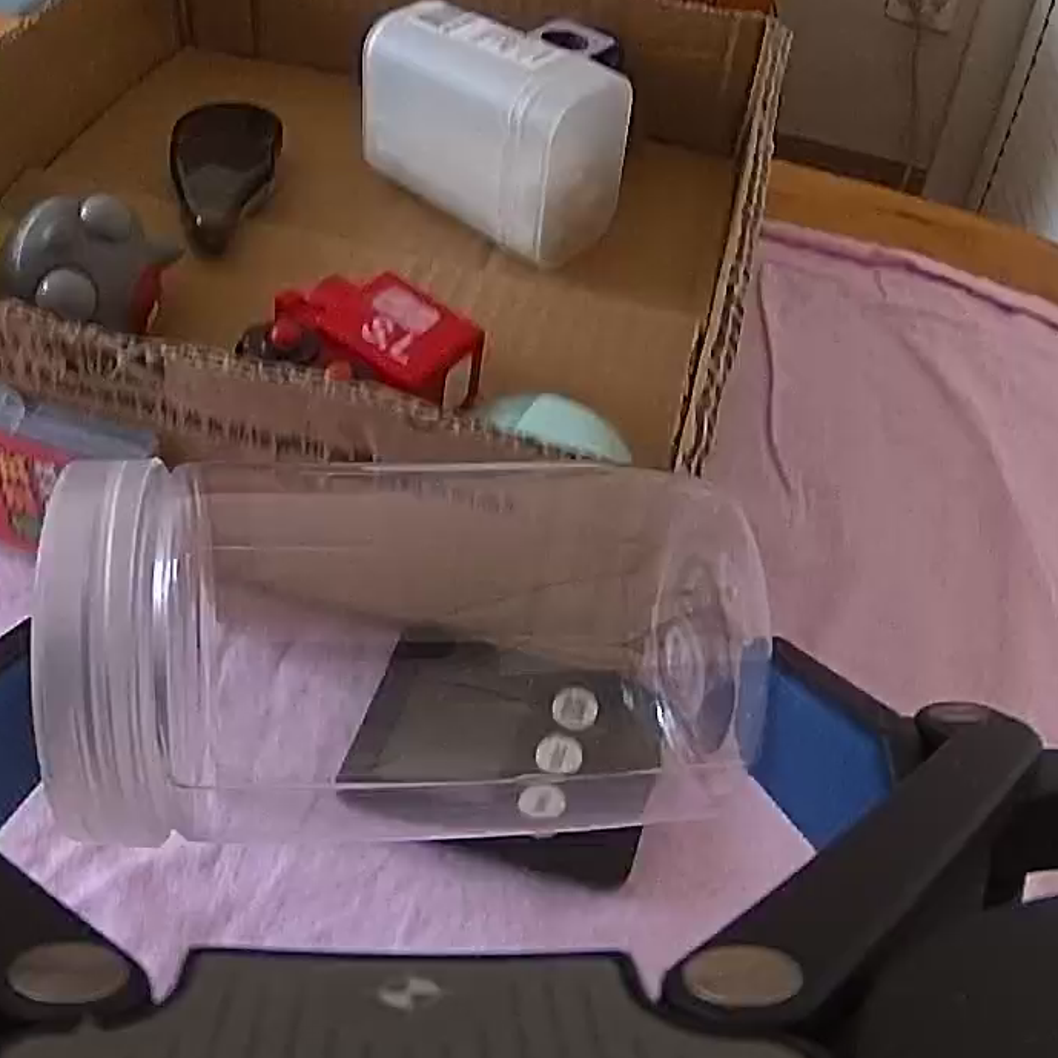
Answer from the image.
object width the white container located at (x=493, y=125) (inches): 2.5
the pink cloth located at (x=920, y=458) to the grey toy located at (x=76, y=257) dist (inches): 10.2
